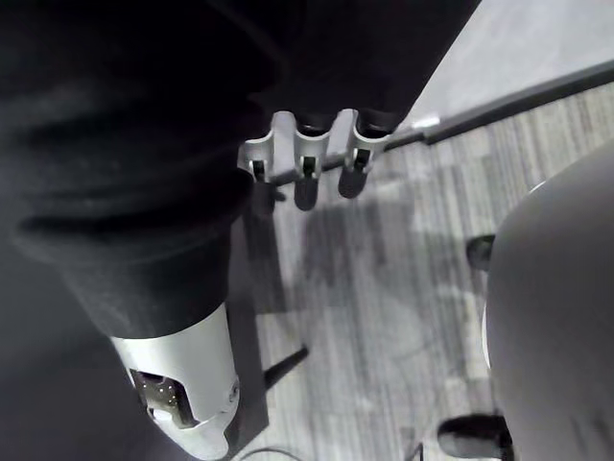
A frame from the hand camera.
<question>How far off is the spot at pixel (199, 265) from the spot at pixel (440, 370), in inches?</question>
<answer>about 24.0 inches</answer>
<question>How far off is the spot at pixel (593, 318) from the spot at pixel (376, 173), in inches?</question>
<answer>about 20.8 inches</answer>
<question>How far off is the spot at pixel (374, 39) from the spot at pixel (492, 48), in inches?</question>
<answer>about 16.0 inches</answer>
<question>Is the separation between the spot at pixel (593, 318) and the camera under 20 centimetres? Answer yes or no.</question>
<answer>yes</answer>
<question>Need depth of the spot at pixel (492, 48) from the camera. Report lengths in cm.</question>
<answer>about 35.5 centimetres</answer>
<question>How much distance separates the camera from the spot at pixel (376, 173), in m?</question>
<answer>about 0.622 metres</answer>
